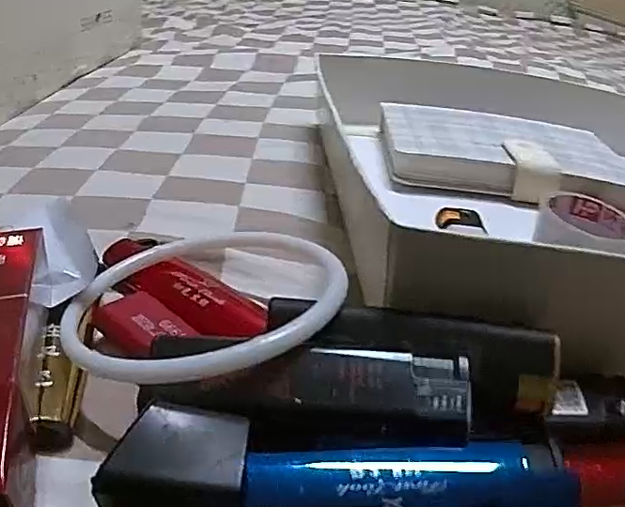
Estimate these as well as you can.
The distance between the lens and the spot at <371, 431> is 4.9 inches.
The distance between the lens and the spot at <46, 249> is 7.0 inches.
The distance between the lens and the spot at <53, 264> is 6.7 inches.
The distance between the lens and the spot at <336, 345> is 5.6 inches.
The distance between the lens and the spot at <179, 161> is 12.3 inches.
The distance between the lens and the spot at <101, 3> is 20.0 inches.
